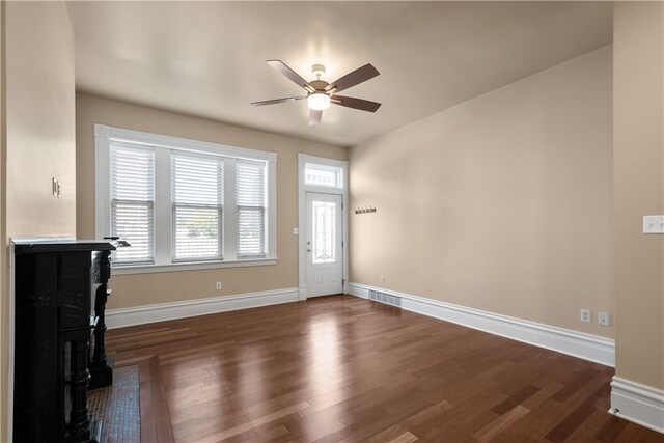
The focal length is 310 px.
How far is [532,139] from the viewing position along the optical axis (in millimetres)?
3562

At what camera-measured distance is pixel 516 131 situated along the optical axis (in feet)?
12.2

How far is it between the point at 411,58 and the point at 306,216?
339 centimetres

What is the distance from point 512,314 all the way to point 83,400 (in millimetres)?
4044

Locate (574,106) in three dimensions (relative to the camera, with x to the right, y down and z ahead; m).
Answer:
(2.50, -1.19, 3.23)

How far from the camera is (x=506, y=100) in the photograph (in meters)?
3.79

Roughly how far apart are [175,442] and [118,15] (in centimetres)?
317

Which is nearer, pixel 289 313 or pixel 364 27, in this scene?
pixel 364 27

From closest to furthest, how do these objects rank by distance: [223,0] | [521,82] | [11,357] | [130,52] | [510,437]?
[11,357], [510,437], [223,0], [130,52], [521,82]

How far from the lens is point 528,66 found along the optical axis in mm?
3369

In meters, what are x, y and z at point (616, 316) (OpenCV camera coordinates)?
(2.05, 0.69, 2.25)

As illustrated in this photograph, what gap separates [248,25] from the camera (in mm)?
2662

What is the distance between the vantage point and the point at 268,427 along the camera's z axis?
6.70 ft

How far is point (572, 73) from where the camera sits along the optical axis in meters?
3.24

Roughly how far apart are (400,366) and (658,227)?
219 centimetres

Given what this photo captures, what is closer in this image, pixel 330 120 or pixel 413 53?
pixel 413 53

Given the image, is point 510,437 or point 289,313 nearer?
point 510,437

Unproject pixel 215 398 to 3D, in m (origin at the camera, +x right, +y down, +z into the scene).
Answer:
(-0.90, 1.36, 2.40)

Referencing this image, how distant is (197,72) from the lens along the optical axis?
11.2 ft

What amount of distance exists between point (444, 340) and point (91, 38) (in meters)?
4.69

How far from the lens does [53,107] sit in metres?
2.17

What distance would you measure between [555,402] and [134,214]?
505 centimetres

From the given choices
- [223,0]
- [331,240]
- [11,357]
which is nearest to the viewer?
[11,357]
